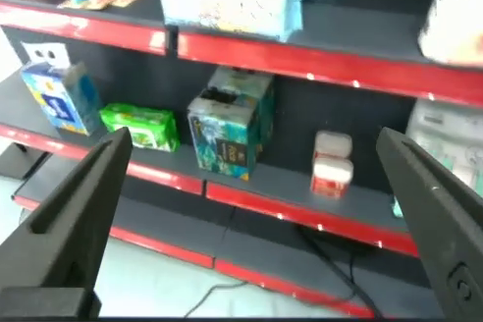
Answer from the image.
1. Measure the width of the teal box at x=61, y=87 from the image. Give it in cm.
Approximately 15.6 centimetres.
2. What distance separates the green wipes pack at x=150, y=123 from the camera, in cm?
Roughly 78.9 centimetres from the viewpoint.
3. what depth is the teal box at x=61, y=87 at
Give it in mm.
Estimated at 773 millimetres.
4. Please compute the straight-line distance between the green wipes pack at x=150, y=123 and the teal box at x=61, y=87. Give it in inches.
Roughly 9.1 inches in a straight line.
